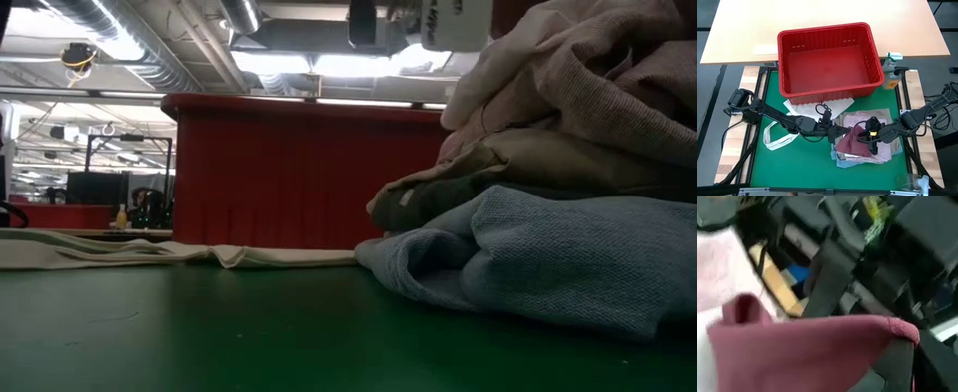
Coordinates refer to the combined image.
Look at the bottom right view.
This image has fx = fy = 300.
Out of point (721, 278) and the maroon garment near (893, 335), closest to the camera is the maroon garment near (893, 335).
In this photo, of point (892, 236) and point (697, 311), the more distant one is point (697, 311).
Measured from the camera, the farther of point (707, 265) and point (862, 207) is point (862, 207).
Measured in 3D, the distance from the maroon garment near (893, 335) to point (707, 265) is 20.5 cm.
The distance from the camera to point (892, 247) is 18.1 cm.
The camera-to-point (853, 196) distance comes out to 89.6 cm.
